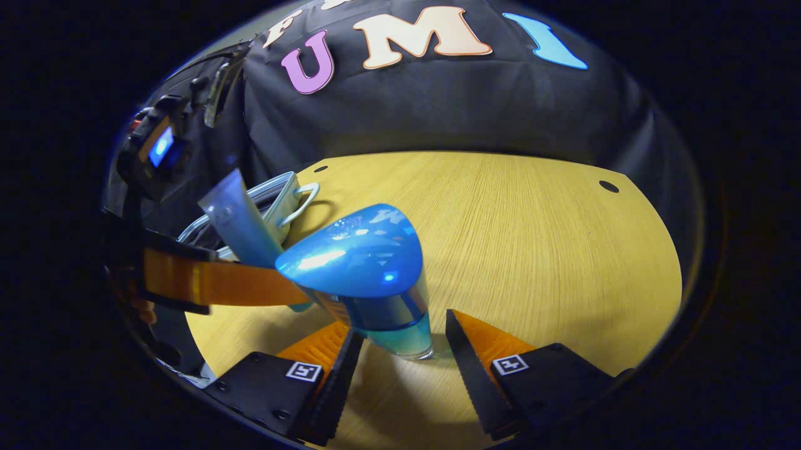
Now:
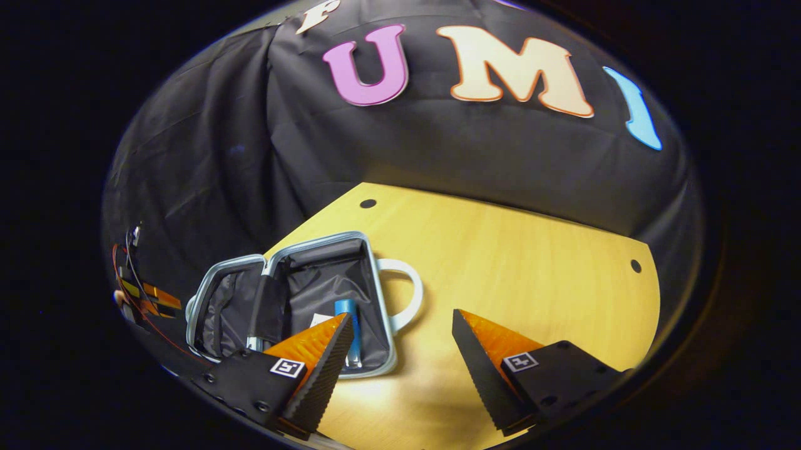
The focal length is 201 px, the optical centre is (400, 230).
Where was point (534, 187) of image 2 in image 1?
[456, 124]
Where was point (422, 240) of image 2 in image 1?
[348, 180]
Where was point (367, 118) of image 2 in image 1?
[314, 101]
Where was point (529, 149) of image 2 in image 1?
[439, 90]
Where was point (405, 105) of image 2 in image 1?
[337, 85]
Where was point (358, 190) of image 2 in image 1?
[318, 163]
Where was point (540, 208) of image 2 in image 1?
[471, 143]
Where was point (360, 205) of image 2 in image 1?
[314, 171]
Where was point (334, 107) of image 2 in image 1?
[292, 98]
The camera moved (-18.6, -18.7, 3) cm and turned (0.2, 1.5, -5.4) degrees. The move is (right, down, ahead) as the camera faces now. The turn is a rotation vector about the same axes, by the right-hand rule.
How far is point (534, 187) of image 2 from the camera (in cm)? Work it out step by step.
In image 1: (456, 124)
Lens distortion: too large to triangulate
Estimated depth: about 44.9 cm
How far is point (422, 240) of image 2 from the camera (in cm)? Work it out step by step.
In image 1: (348, 180)
Lens distortion: too large to triangulate
Estimated depth: about 47.1 cm
